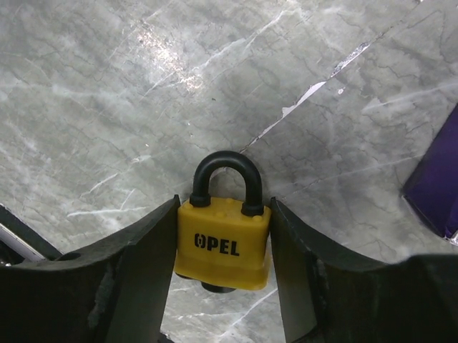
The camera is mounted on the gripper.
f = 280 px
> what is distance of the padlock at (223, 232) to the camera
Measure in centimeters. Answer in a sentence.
From the lens, the padlock at (223, 232) is about 12.9 cm away.
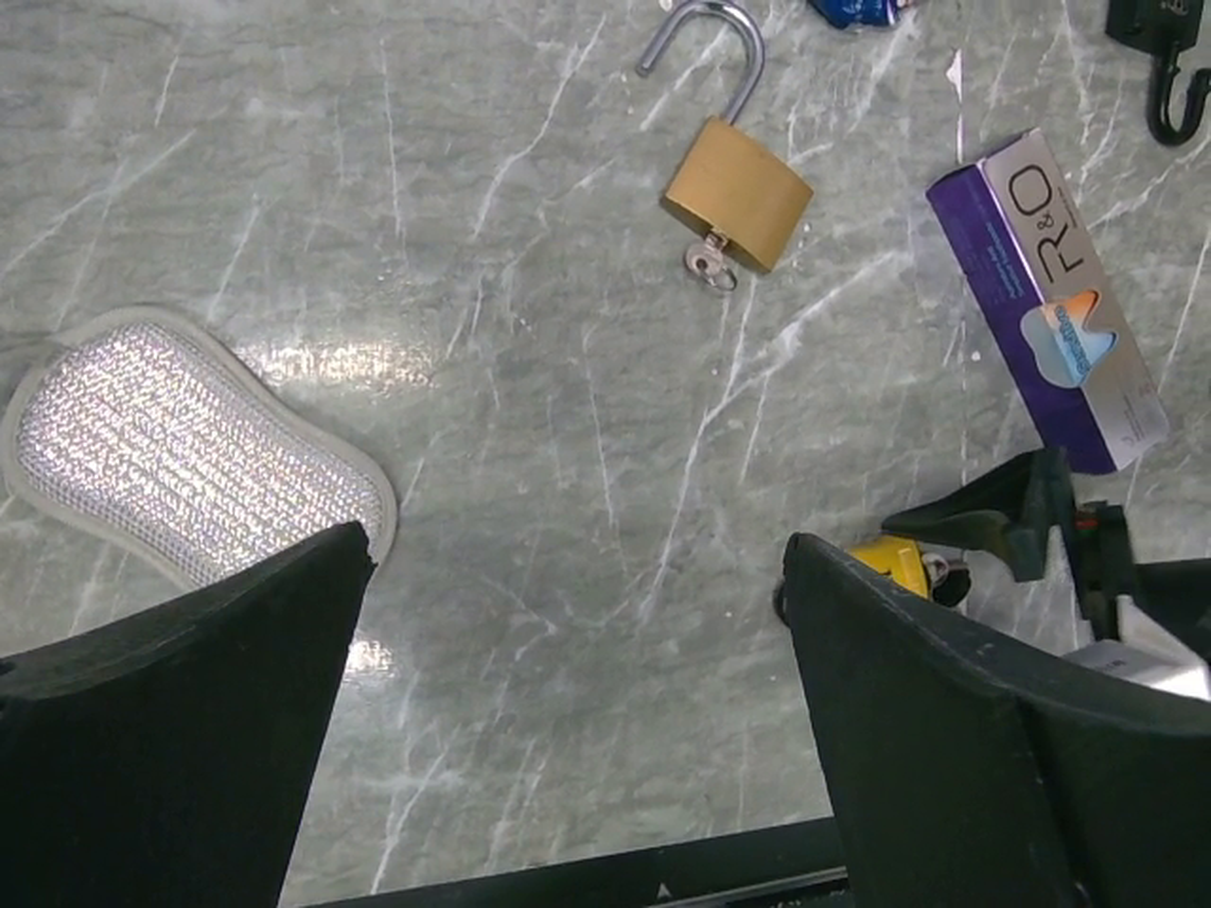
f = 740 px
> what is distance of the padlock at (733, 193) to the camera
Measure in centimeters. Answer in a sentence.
From the lens, the padlock at (733, 193) is about 36.6 cm away.
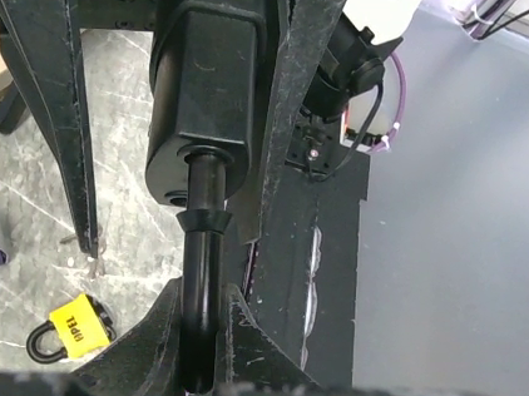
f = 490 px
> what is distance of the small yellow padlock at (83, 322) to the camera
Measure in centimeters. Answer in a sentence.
From the lens, the small yellow padlock at (83, 322) is about 40.9 cm away.
